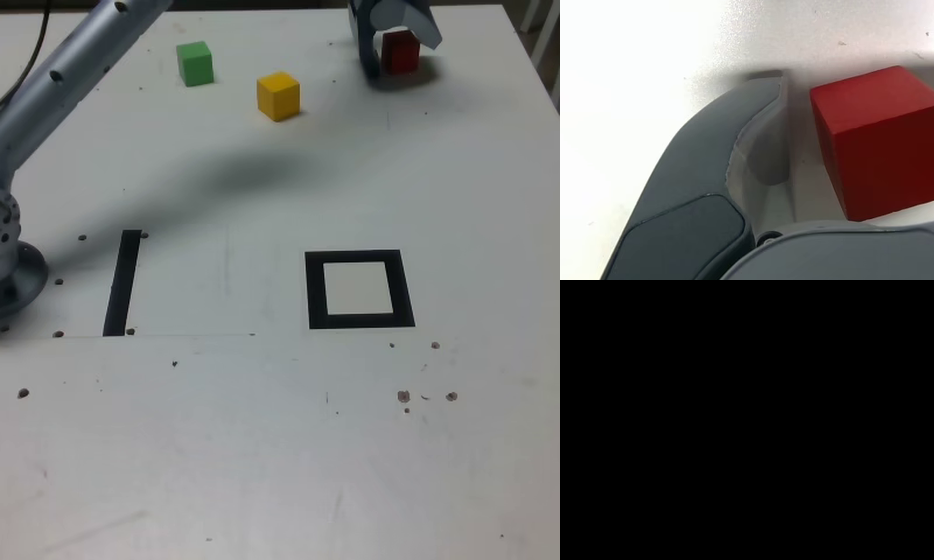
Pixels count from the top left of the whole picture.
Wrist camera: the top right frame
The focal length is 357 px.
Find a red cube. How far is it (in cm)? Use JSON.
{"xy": [881, 139], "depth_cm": 11.8}
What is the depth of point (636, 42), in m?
0.132
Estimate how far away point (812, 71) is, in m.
0.146
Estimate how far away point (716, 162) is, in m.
0.084
